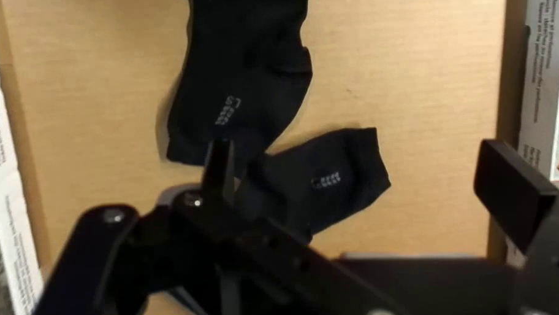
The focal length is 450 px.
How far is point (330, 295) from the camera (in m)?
0.075
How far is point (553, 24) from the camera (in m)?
0.332
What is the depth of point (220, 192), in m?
0.124
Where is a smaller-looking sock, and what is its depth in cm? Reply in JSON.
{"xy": [311, 185], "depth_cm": 34.7}
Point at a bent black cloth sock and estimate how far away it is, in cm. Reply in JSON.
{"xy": [248, 68], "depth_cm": 32.1}
